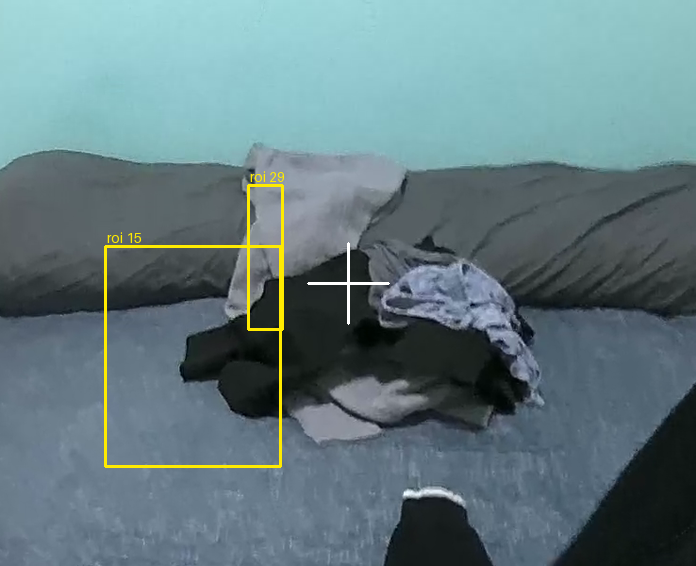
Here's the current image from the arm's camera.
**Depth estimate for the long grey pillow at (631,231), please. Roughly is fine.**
The camera is separated from the long grey pillow at (631,231) by 911 millimeters.

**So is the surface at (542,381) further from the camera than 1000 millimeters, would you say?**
No.

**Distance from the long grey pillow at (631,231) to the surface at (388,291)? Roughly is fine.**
Measured in 3D, the distance from the surface at (388,291) to the long grey pillow at (631,231) is 491 millimeters.

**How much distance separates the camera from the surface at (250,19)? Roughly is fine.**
Relative to the camera, the surface at (250,19) sits at a depth of 1058 millimeters.

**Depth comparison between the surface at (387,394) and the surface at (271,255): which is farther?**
Of the surface at (387,394) and the surface at (271,255), the one farther from the camera is the surface at (271,255).

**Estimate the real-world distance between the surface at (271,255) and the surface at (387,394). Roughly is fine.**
Between the surface at (271,255) and the surface at (387,394), the distance is 318 millimeters.

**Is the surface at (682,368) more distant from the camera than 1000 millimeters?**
No.

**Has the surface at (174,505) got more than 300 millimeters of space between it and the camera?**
Yes.

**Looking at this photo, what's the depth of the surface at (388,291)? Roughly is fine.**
The range from the camera to the surface at (388,291) is 693 millimeters.

